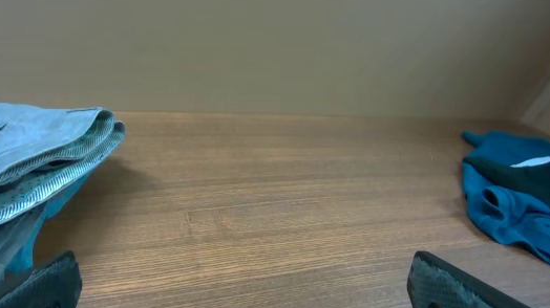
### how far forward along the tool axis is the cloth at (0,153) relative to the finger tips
Approx. 7.3 in

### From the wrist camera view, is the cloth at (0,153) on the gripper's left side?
Yes

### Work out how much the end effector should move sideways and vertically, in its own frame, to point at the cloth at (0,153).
Left by 8.3 in and down by 2.3 in

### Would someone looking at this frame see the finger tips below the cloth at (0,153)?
Yes

